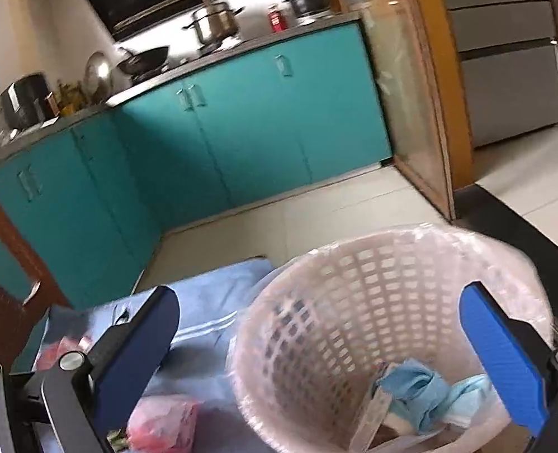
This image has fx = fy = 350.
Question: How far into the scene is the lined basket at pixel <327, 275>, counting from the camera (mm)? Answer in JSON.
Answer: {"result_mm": 389}

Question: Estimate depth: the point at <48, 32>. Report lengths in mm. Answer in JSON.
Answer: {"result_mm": 1596}

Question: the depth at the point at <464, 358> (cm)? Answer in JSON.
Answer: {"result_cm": 36.4}

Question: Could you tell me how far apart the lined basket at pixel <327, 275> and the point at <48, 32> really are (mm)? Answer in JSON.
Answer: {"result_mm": 2364}

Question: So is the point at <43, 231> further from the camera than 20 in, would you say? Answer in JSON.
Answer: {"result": true}

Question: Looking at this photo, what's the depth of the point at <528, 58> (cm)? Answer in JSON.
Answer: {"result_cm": 118.6}

